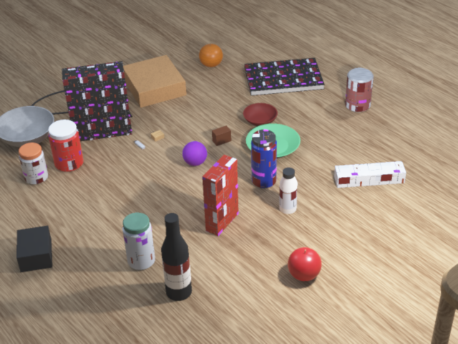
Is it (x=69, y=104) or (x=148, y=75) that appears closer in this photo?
(x=69, y=104)

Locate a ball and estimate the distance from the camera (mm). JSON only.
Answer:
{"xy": [195, 153], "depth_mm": 2196}

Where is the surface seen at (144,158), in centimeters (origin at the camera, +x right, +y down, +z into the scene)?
(-23.2, -3.6, 227.2)

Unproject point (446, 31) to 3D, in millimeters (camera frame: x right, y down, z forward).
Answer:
(716, -464, 2734)

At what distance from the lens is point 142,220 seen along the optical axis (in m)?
1.892

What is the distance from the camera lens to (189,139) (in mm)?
2332

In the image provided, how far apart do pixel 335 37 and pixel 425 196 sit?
0.800 m

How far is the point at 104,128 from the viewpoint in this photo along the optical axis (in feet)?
7.628

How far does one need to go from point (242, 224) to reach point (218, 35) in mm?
909

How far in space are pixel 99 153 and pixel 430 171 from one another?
0.898 metres

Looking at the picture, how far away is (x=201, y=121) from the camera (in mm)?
2395

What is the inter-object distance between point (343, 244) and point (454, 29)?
42.73 inches

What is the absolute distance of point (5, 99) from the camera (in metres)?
2.506

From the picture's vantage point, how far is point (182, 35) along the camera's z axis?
276.3 cm

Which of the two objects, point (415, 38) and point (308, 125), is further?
point (415, 38)

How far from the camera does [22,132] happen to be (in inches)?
93.45

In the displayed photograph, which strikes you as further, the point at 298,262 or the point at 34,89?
the point at 34,89

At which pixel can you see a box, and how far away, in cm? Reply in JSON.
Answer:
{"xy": [154, 81], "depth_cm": 246.7}

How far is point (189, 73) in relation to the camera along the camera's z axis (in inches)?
101.86
